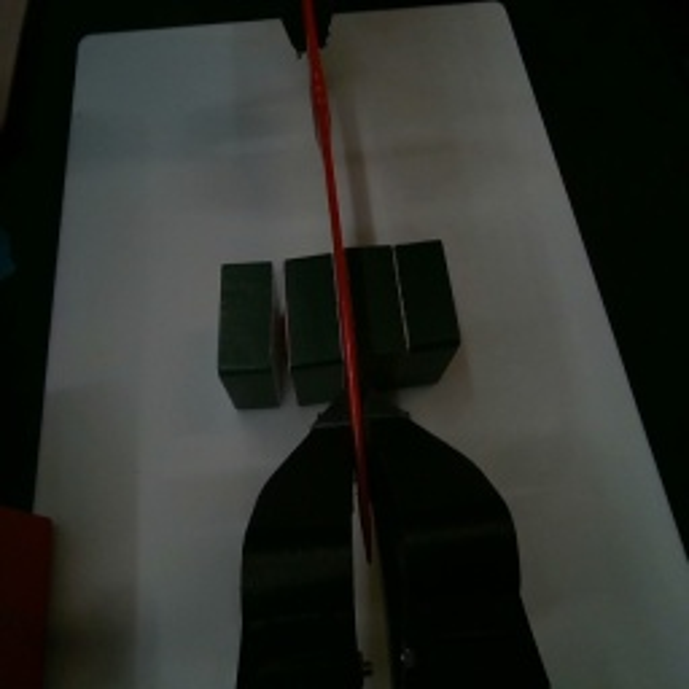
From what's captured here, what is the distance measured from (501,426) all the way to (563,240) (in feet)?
0.272

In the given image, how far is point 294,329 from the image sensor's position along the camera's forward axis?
0.147 meters

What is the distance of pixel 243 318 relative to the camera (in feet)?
0.507

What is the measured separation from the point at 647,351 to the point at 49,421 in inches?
10.48

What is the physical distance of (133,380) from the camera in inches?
7.18

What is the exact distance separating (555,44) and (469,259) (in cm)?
13.5

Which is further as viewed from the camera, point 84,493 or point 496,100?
point 496,100

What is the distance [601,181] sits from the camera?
8.60 inches

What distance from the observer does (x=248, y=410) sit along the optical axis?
17.9cm

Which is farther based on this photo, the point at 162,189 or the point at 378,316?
the point at 162,189

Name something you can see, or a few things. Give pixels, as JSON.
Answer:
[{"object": "thin red knife", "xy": [337, 243]}]

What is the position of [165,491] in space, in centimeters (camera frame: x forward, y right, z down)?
(16.8, -7.4, 4.4)

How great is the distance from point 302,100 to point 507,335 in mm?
148

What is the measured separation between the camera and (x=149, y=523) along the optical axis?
16.4 cm

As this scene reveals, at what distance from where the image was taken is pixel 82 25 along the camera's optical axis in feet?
0.832

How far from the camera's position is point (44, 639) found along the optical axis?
14.9cm

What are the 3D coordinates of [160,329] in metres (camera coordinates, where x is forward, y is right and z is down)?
(0.190, -0.086, -0.006)

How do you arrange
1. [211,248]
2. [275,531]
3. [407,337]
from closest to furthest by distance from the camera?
[275,531], [407,337], [211,248]
